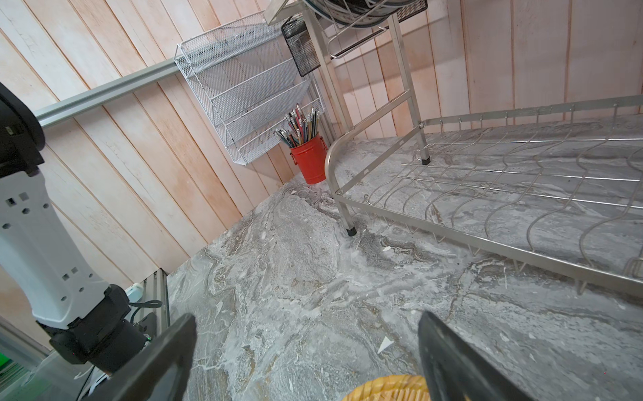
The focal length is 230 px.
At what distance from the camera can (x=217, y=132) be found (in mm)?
649

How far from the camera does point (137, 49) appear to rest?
549 mm

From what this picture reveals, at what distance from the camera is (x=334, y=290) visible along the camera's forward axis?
32.8cm

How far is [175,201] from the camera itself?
64.5 cm

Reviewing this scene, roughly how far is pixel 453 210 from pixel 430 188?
7.4 centimetres

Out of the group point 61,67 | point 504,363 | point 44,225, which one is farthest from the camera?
point 61,67

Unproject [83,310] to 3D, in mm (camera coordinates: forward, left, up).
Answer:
(272, 305, -132)

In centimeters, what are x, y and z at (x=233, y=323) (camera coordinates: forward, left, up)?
(35.6, 14.2, -18.3)

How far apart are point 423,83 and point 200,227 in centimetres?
74.1

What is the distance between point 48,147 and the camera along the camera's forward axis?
47.9 centimetres

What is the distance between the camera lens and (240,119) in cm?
61.4

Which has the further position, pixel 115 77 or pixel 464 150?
pixel 115 77

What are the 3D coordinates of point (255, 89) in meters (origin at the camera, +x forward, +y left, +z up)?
(0.614, 0.186, 0.289)

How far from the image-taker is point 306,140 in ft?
2.00

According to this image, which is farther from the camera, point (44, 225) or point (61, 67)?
point (61, 67)

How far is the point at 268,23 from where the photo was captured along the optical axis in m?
0.26

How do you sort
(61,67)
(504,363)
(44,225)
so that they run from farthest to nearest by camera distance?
(61,67), (44,225), (504,363)

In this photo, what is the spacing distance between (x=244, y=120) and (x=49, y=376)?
2.205ft

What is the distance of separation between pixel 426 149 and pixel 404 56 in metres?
0.17

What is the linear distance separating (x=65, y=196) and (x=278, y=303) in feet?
1.95

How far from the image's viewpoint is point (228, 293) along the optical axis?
42.0cm

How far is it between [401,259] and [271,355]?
20.8 centimetres

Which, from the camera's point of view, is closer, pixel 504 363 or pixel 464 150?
pixel 504 363
